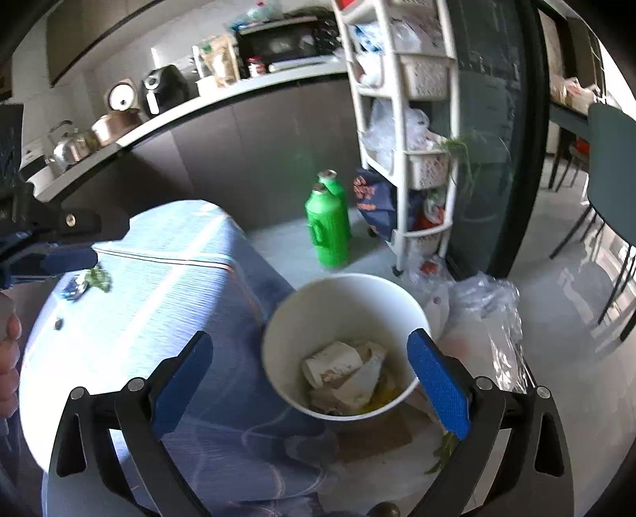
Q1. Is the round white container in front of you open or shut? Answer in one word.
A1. Open

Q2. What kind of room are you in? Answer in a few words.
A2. A home kitchen

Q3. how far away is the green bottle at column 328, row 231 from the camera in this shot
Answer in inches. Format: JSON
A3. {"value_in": 35.5}

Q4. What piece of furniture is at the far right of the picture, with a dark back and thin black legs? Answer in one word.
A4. Chair

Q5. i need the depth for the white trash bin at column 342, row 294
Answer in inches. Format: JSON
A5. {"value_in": 14.1}

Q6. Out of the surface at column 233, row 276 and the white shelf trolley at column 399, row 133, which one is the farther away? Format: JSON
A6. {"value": "white shelf trolley at column 399, row 133"}

